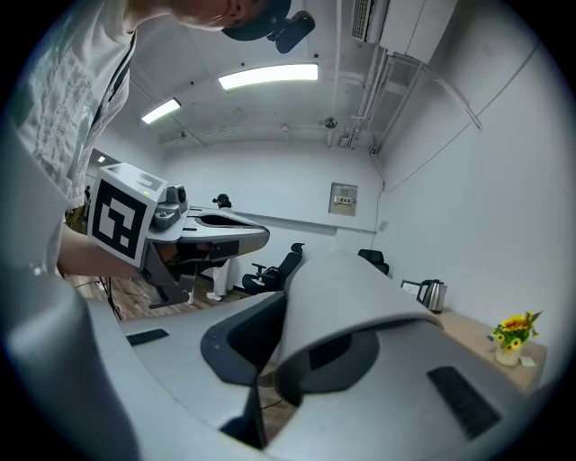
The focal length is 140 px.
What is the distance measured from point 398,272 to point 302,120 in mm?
2689

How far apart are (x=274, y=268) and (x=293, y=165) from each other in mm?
1823

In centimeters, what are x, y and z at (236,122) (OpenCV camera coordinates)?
(-104.4, -205.7, 215.0)

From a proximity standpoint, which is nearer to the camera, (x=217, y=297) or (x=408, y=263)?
(x=408, y=263)

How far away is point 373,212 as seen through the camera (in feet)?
6.683

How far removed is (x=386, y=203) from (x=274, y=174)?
1.973m

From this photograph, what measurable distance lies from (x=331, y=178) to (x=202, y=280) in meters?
3.131

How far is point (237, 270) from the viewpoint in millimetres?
2409

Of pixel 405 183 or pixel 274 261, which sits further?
pixel 274 261

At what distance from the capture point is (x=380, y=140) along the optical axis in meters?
1.818

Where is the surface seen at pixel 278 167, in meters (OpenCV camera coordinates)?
(-0.212, -1.129, 2.393)

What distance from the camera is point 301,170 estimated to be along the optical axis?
2316mm

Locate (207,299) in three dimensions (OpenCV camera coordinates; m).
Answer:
(-1.265, 1.084, 1.761)

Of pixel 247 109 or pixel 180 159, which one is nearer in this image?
pixel 247 109

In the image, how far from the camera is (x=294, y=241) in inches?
90.90

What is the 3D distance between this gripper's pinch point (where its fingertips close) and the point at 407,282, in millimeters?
1044

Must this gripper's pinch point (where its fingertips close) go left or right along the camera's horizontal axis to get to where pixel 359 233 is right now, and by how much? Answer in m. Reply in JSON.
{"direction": "right", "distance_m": 1.130}

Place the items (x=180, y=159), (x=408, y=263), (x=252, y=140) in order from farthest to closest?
(x=180, y=159) → (x=252, y=140) → (x=408, y=263)

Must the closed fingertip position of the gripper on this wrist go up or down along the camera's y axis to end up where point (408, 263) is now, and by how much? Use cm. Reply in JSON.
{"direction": "down", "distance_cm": 33.4}

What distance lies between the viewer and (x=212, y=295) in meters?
1.838

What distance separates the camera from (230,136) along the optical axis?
2417 mm

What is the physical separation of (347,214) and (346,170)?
79.6 centimetres

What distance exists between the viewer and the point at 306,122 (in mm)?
1992

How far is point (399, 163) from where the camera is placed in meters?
1.497

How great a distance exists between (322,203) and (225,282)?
203.0cm

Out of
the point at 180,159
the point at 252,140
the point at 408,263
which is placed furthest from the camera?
the point at 180,159

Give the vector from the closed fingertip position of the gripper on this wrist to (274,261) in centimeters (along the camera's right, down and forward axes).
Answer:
(-25.6, 52.2, 222.2)
